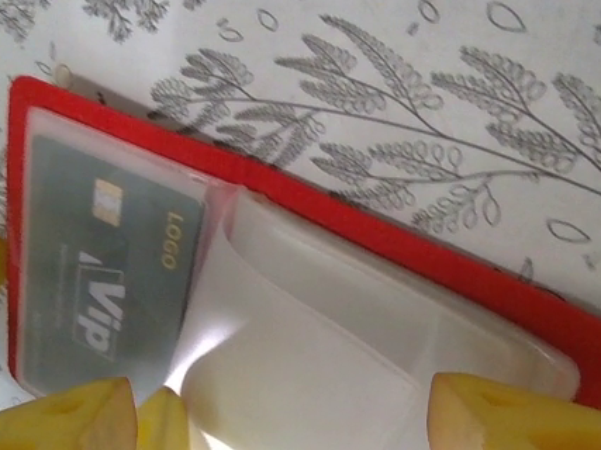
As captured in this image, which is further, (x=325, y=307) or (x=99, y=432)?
(x=325, y=307)

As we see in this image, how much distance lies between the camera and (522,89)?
0.091 m

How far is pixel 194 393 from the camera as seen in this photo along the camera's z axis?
5.43 inches

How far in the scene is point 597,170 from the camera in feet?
0.291

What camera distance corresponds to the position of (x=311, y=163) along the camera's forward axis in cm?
11.6

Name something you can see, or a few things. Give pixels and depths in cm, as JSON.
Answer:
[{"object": "pocketed card", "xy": [96, 265], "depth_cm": 14.6}]

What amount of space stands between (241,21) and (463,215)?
0.203ft

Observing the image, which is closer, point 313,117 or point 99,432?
point 99,432

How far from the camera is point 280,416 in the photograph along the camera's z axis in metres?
0.125

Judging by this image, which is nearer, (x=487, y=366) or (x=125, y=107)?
(x=487, y=366)

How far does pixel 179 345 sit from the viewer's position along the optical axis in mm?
139

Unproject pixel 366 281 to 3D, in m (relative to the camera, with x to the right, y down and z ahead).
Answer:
(0.013, 0.011, 0.109)

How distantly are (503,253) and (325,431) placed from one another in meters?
0.053

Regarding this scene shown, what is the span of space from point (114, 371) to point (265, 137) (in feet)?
0.271

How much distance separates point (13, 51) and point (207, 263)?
97 millimetres

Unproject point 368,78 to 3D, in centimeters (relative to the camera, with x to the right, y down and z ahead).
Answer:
(1.3, -2.8, 10.5)

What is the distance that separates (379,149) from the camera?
10.7cm

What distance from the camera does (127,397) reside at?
90 millimetres
